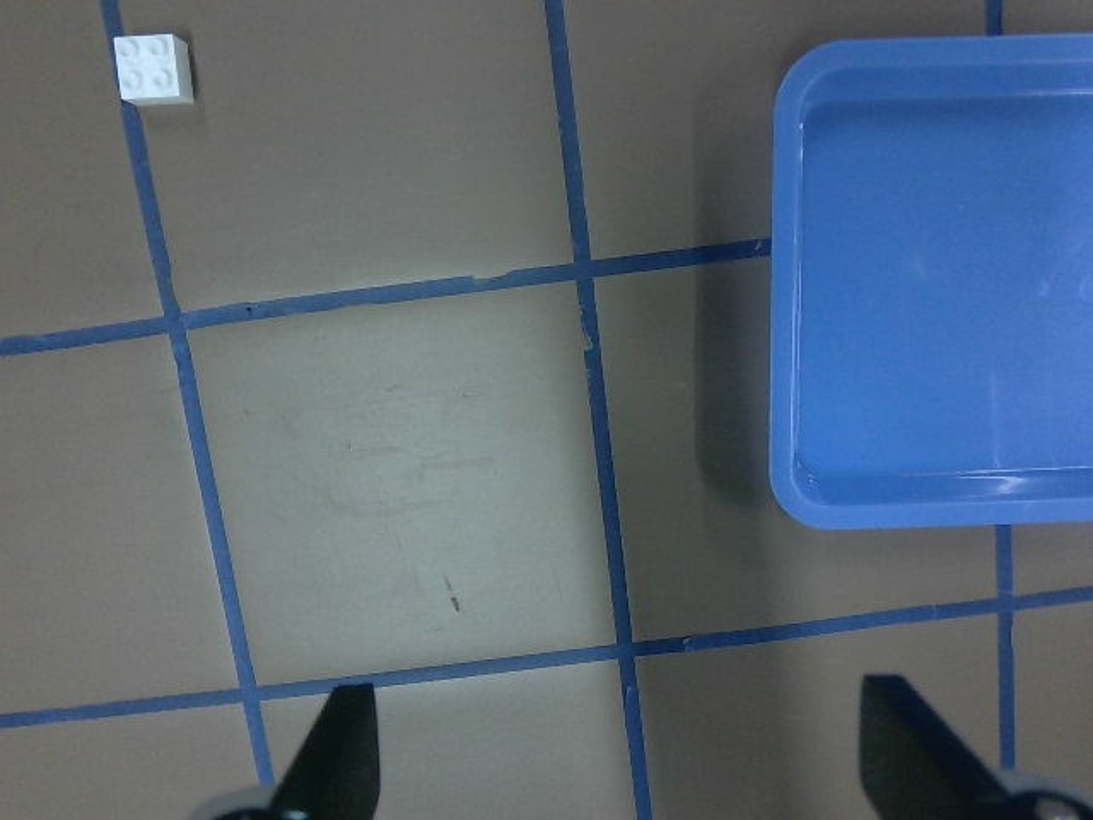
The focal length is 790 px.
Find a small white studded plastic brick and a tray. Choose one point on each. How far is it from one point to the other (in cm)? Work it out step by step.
Small white studded plastic brick: pixel (154, 60), depth: about 42.2 cm
Tray: pixel (931, 255), depth: about 45.7 cm
Difference in the image plane: about 44.2 cm
Depth difference = 45.7 - 42.2 = 3.5 cm
Straight-line distance = sqrt(difference in the image plane^2 + depth difference^2) = sqrt(44.2^2 + 3.5^2) = 44.3 cm
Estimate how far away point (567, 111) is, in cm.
44.4
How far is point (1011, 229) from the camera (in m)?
0.45
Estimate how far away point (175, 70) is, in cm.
42.2
